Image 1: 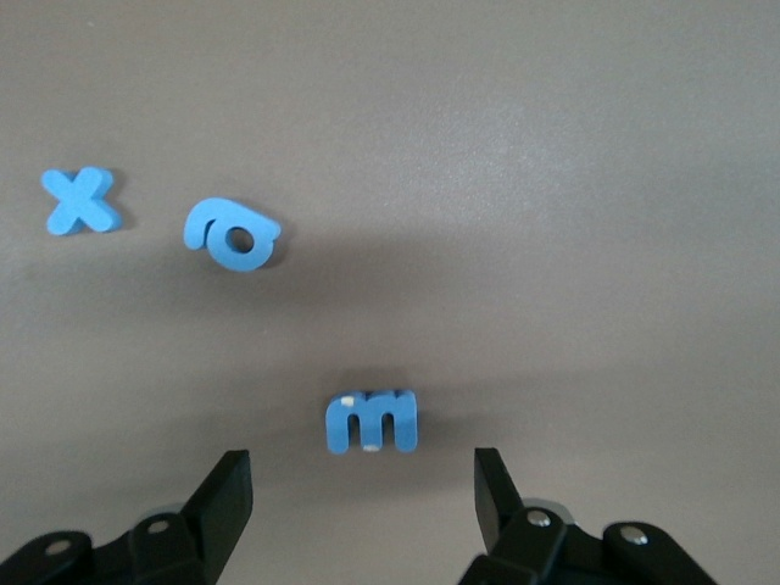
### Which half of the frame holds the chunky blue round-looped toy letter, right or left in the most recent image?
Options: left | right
left

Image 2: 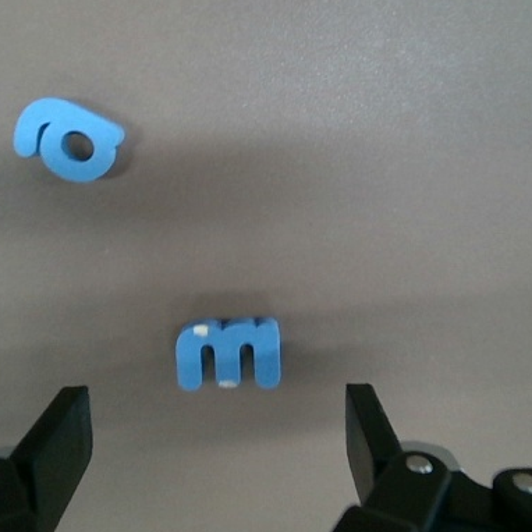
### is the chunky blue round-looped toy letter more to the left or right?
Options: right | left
left

